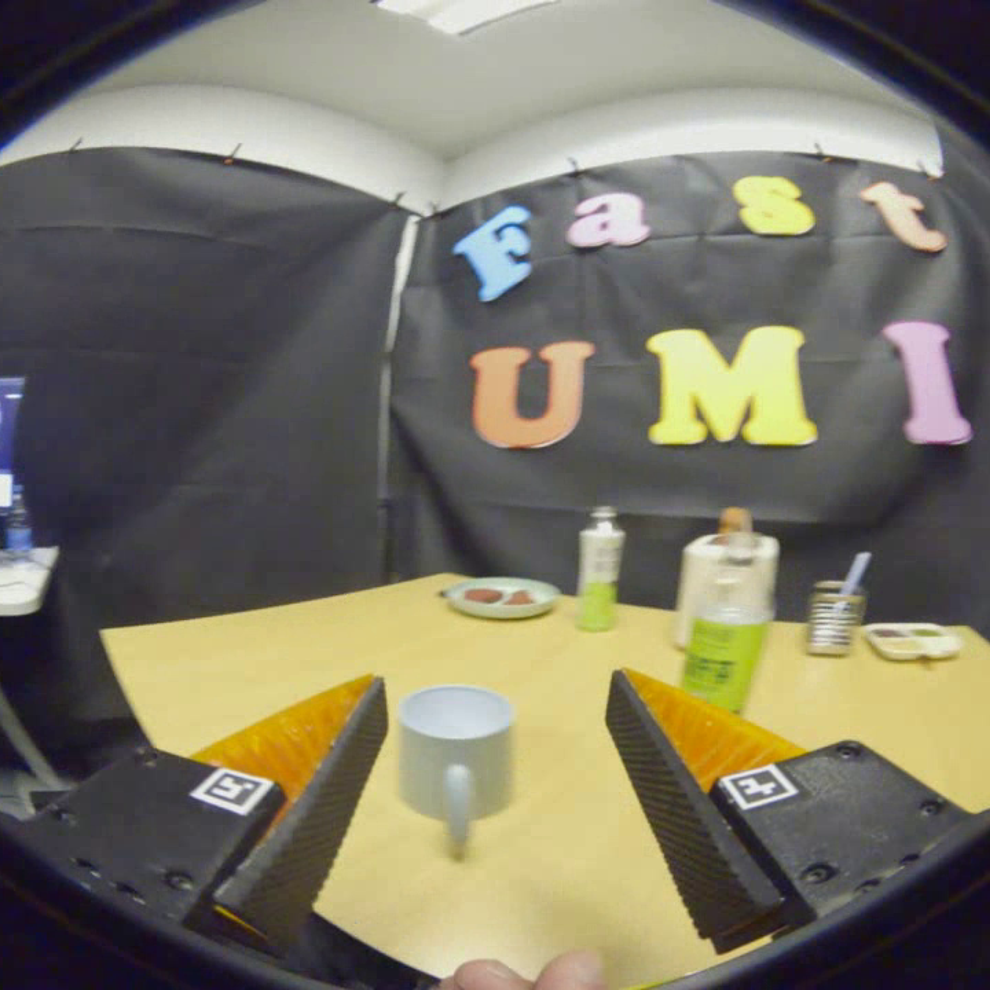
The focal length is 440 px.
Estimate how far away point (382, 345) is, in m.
1.20
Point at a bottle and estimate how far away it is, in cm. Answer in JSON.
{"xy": [728, 637], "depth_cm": 31.8}
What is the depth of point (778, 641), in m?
0.57
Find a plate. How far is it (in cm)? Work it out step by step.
Pixel: (508, 586)
Edges: (444, 598), (557, 598)
Apparent span = 557 − 444 = 113 px
Real span ≈ 20.6 cm
Depth = focal length × real span / apparent span = 440 × 20.6 / 113 = 80.2 cm
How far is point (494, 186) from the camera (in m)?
1.16
